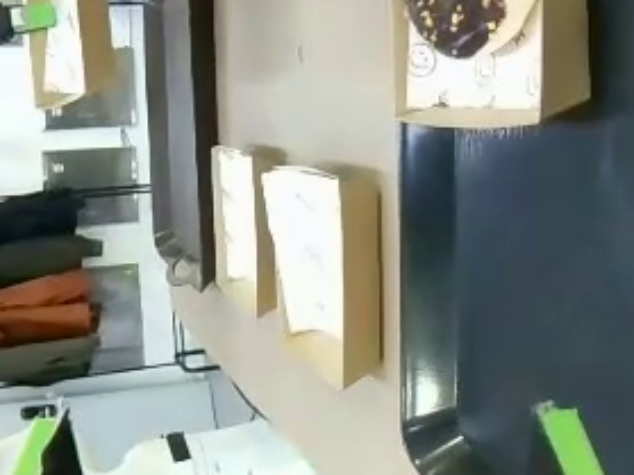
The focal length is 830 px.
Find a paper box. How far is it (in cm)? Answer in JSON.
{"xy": [344, 246], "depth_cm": 52.9}
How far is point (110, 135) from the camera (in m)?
4.571
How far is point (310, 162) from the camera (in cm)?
65.3
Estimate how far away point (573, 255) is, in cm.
34.7
